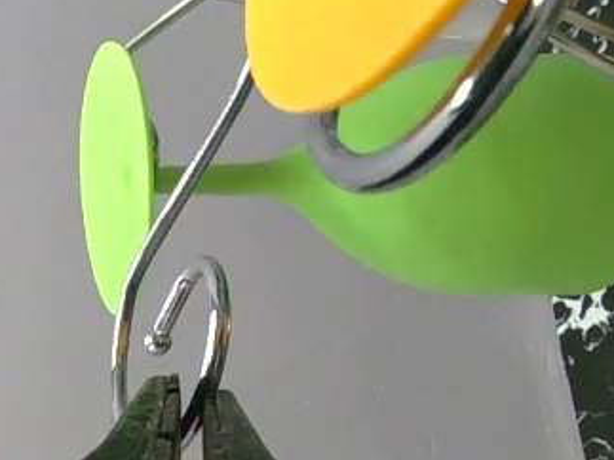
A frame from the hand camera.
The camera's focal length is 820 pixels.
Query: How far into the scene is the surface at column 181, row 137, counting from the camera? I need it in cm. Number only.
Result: 55.9
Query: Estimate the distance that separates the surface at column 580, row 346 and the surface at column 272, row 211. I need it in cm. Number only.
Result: 22.0
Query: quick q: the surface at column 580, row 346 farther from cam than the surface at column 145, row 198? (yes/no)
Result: Yes.
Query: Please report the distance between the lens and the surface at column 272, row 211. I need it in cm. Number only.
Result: 56.0
